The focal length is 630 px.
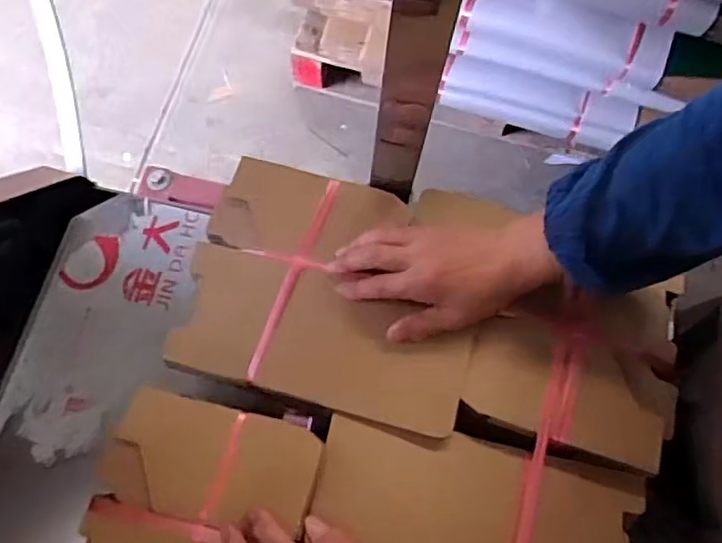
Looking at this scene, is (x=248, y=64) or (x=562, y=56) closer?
(x=562, y=56)

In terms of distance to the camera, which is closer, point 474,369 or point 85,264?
point 474,369

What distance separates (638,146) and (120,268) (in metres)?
0.606

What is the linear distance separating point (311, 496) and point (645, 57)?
3.483ft

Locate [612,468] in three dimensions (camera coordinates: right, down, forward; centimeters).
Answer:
(21.0, 16.4, 52.7)

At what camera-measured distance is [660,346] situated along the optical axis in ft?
1.873

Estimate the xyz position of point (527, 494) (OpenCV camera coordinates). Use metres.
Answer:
(0.136, 0.182, 0.517)

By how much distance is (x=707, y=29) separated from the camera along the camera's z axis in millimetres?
1086

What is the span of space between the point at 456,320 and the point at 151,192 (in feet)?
3.602

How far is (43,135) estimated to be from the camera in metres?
1.705

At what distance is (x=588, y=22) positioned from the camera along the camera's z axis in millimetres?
1157

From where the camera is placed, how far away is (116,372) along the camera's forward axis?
743mm

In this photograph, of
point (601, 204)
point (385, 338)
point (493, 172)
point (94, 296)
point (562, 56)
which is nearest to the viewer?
point (601, 204)

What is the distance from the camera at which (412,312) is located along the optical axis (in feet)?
1.800

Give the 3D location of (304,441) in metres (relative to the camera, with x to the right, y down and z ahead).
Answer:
(-0.047, 0.143, 0.531)

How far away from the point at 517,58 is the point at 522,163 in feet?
1.415

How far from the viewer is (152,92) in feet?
6.156

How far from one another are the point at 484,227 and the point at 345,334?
15.0 cm

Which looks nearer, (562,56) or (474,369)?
(474,369)

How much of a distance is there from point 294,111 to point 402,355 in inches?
50.17

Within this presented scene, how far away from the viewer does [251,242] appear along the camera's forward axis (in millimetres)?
583

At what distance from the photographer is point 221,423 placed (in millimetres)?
539

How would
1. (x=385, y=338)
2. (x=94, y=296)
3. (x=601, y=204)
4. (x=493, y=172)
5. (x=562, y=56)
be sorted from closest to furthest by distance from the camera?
(x=601, y=204)
(x=385, y=338)
(x=94, y=296)
(x=562, y=56)
(x=493, y=172)
